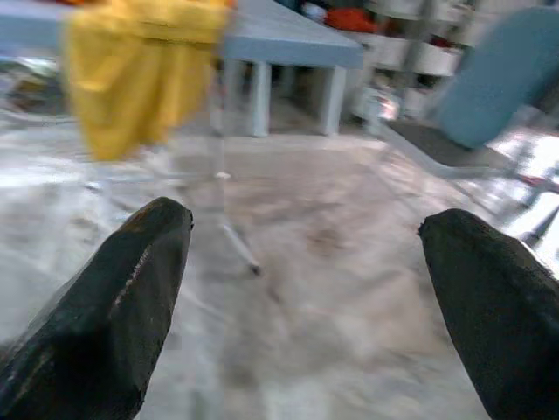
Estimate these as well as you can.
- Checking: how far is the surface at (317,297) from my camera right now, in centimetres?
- 102.5 cm
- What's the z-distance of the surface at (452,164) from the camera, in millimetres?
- 992 mm
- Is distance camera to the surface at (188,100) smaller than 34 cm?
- No
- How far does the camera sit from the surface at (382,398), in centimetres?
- 83.5 cm
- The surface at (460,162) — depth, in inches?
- 39.8 in
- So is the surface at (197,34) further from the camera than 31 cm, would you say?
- Yes
